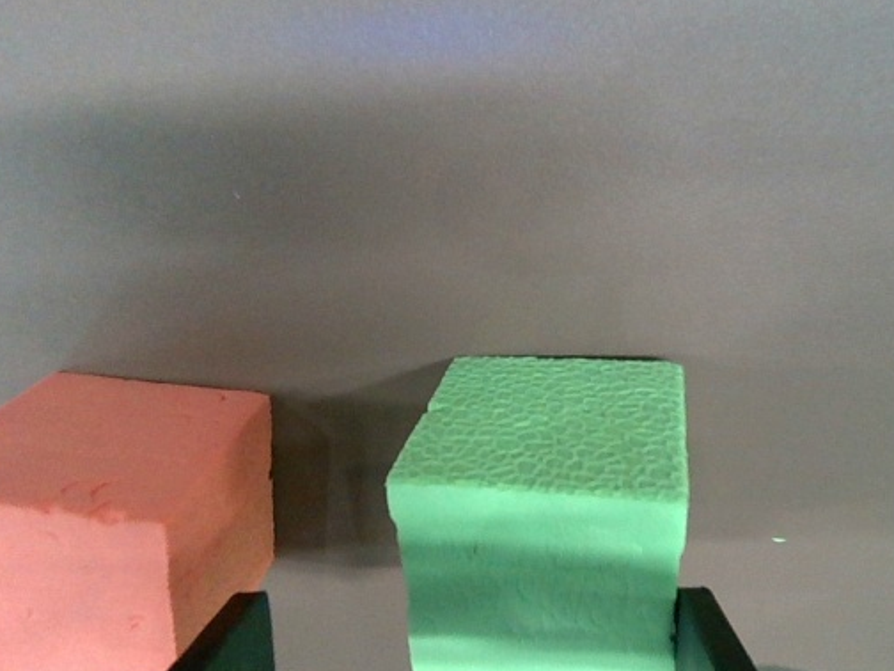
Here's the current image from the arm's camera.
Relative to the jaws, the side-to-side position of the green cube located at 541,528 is 0.015 meters right.
